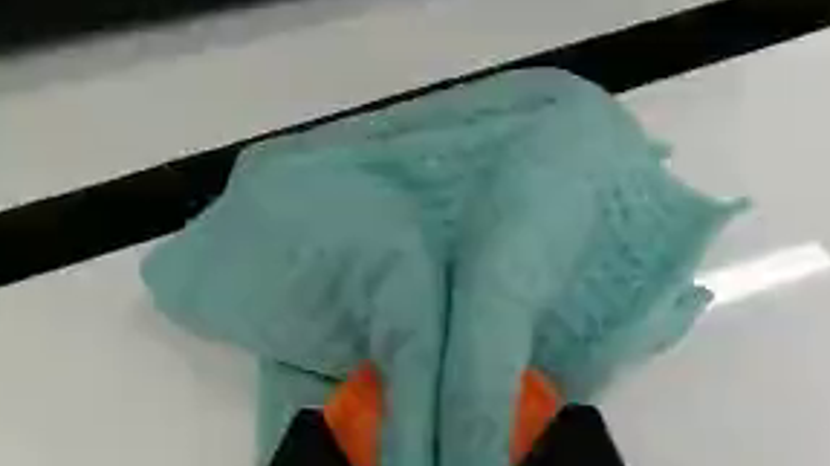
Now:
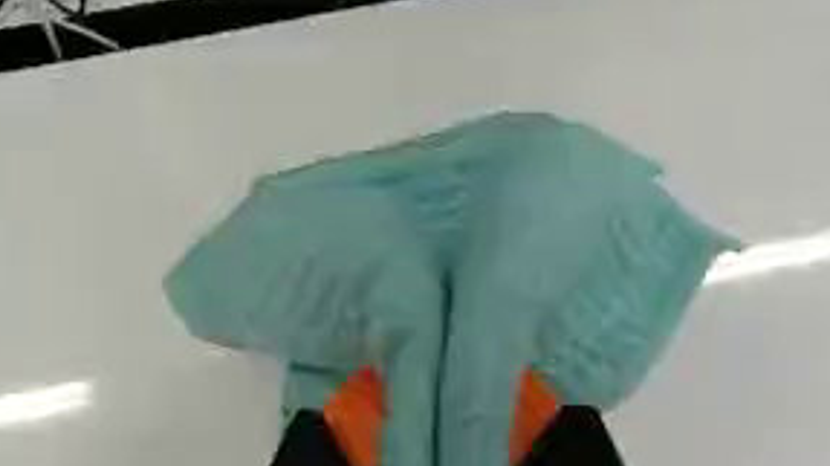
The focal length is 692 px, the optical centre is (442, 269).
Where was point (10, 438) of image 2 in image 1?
out of view
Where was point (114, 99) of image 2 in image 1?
out of view
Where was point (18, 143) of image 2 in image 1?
out of view
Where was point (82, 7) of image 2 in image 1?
out of view
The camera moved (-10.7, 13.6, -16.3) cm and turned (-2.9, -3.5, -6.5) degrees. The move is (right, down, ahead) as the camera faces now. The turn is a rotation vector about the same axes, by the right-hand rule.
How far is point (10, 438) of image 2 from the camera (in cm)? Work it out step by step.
In image 1: out of view, so can't triangulate
Depth: about 29.2 cm
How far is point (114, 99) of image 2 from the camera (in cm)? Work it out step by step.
In image 1: out of view, so can't triangulate
Depth: about 37.0 cm
